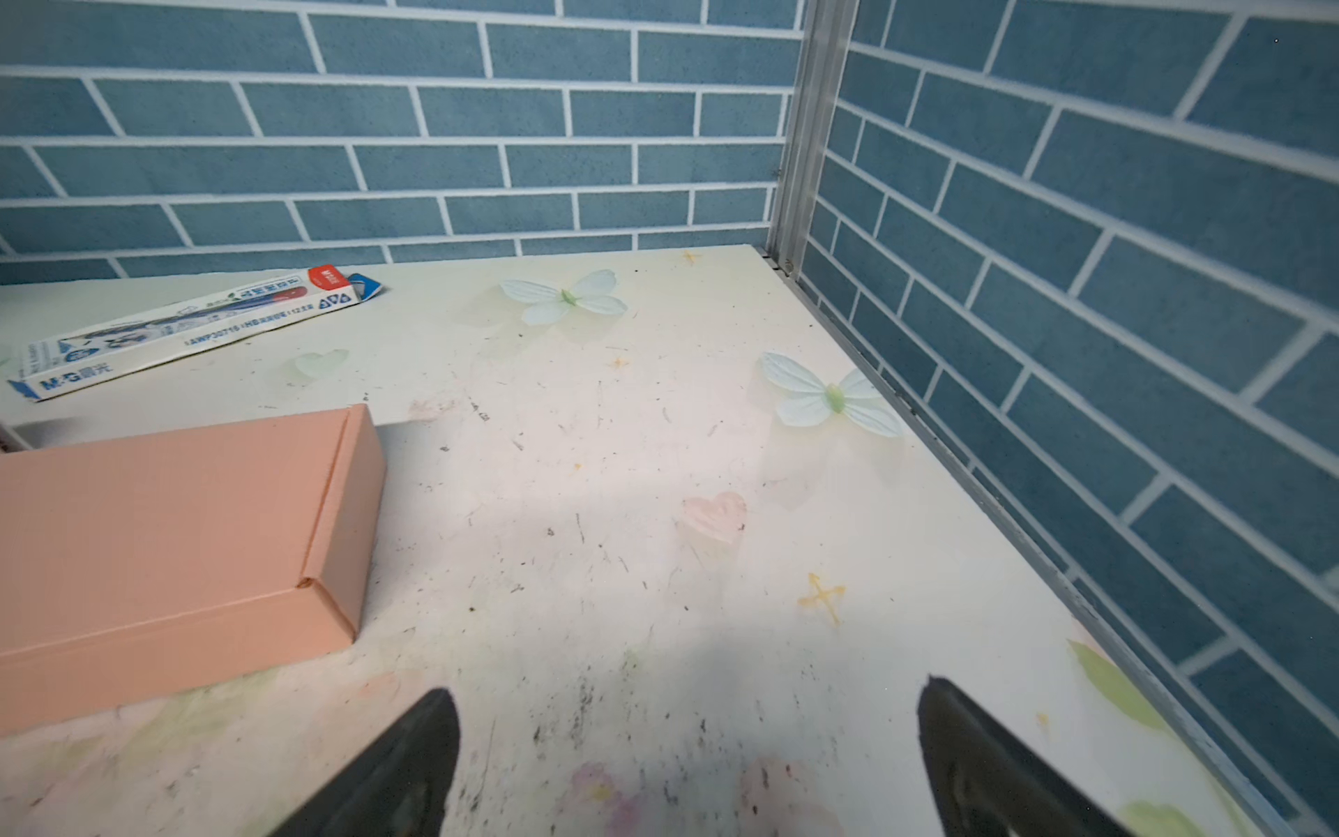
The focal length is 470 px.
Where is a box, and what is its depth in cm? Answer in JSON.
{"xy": [188, 545], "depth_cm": 18.8}
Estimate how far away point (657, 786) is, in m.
0.174
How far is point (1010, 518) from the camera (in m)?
0.336
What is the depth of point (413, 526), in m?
0.247
